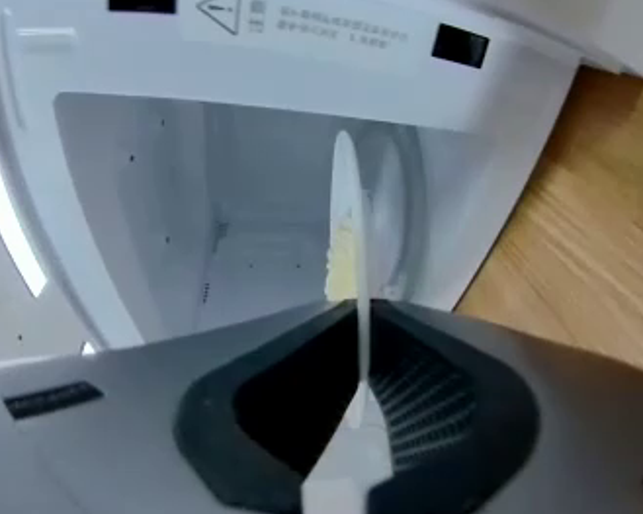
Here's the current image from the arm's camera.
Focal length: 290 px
- How far apart are the spot at pixel (466, 299) and the spot at pixel (473, 194) in real space, point to point?
A) 6.4 inches B) 4.0 inches
- B
- How far apart are the spot at pixel (534, 204) and the spot at pixel (550, 217) in real space, point to point?
- 0.5 inches.
- How far apart are the spot at pixel (487, 315) and the spot at pixel (528, 311) in real space, point to point?
A) 1.5 inches B) 4.5 inches C) 2.1 inches D) 3.1 inches
- A
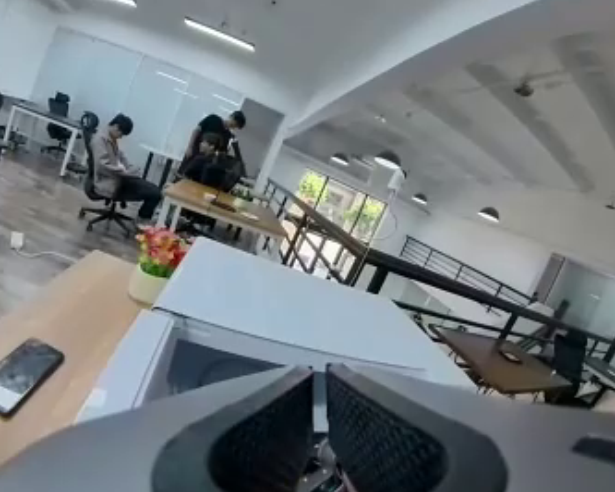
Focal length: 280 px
- How far apart are the spot at pixel (266, 63) and the spot at pixel (477, 243) in real space, point to point?
A) 140.8 inches B) 251.8 inches C) 78.7 inches
- B
- How far apart are the spot at pixel (501, 272) and the spot at pixel (196, 37) in real space, point to point?
A) 330.1 inches B) 157.2 inches
- A
- How far apart are the spot at pixel (510, 78) and the spot at pixel (368, 259) in real space, point to point?
A) 648.6 inches B) 142.0 inches C) 303.4 inches D) 1386.3 inches
- B
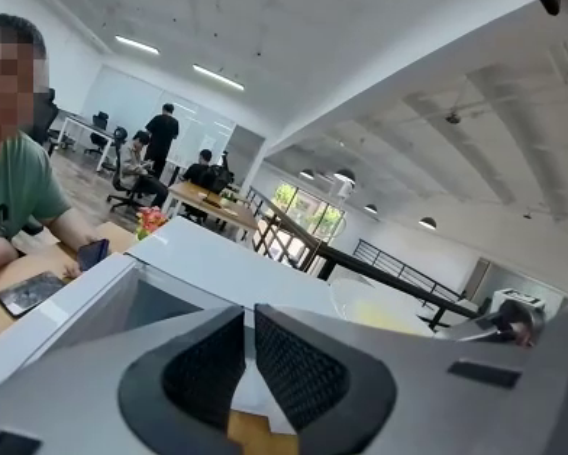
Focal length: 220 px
- How far apart are the spot at pixel (322, 309) and the spot at pixel (216, 252) in real space, point to point?
A) 9.4 inches B) 1.0 inches C) 2.2 inches D) 4.5 inches
- A
- How far apart are the spot at pixel (112, 215) and the spot at pixel (439, 105) in real space, point to point?
A) 380.2 inches B) 206.2 inches
- B
- How far apart are the spot at pixel (397, 47) and the spot at pixel (303, 13) in real space, point to point?
A) 80.9 inches B) 39.0 inches C) 9.1 inches D) 18.8 inches
- A
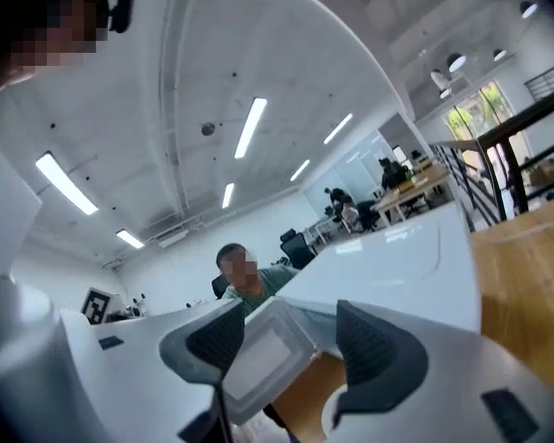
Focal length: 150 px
- How far apart are the spot at pixel (178, 219) and the spot at pixel (301, 184) in real space, point to point?
A) 197.1 inches B) 979.4 inches C) 336.3 inches D) 573.9 inches
- A
- How far apart are the spot at pixel (219, 107) and the spot at pixel (360, 196) in real space, point to point?
A) 194.6 inches B) 116.8 inches C) 70.1 inches D) 42.1 inches
- A
- How far apart are the spot at pixel (334, 111) and the spot at pixel (206, 298) in real space, point to point?
A) 70.9 inches B) 293.1 inches C) 113.8 inches D) 182.6 inches
- B
